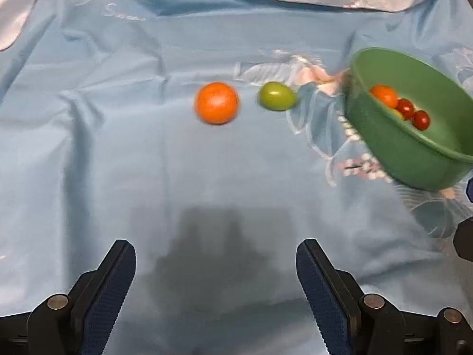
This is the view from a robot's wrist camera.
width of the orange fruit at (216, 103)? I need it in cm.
Maybe 4.5 cm.

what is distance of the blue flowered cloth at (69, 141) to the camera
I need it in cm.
Estimated at 24.7 cm.

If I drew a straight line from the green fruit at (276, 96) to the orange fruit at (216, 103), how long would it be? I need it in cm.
About 7.6 cm.

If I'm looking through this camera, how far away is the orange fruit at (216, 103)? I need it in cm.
That's 29.3 cm.

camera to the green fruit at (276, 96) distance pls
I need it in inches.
12.7 in, roughly.

